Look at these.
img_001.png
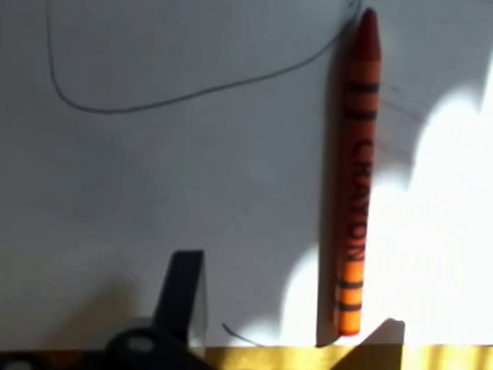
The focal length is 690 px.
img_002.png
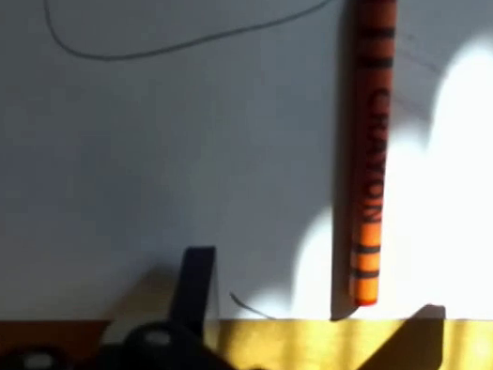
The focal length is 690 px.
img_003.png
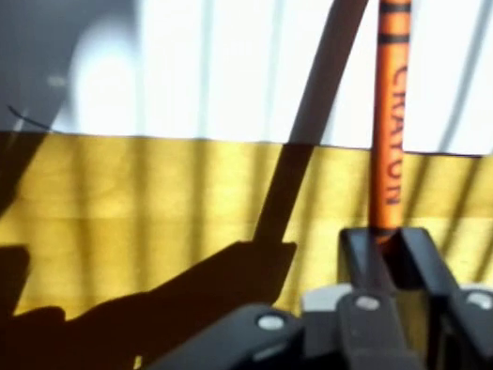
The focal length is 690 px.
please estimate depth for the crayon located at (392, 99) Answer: about 15.2 cm
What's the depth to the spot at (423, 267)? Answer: about 14.5 cm
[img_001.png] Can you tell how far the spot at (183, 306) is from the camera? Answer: about 12.9 cm
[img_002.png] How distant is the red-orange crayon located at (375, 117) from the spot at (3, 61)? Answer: about 8.0 cm
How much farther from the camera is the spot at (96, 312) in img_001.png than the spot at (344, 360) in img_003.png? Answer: 6.7 cm
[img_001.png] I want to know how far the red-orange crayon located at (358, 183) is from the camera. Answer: about 16.7 cm
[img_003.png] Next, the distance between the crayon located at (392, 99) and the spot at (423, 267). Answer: about 3.7 cm
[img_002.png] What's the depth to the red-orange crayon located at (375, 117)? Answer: about 15.5 cm
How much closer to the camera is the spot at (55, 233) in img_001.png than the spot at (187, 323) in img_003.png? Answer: 5.3 cm
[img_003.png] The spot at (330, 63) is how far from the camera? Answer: about 16.7 cm
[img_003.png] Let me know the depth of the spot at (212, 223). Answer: about 19.3 cm
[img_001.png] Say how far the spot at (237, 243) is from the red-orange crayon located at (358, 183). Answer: about 3.4 cm
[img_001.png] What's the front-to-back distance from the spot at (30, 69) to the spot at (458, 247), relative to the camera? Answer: about 3.5 cm
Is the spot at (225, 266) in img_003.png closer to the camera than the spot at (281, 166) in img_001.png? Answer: nope
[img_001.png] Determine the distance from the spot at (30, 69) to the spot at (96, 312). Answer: about 6.1 cm
